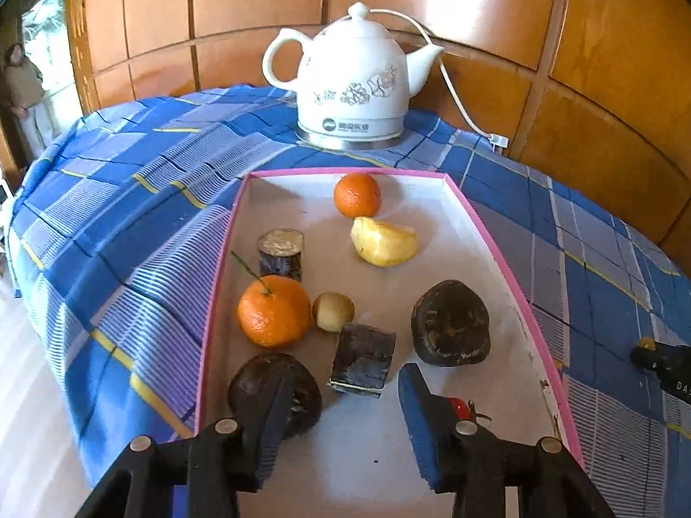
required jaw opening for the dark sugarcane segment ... 25 mm
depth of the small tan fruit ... 161 mm
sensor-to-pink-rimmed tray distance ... 217 mm
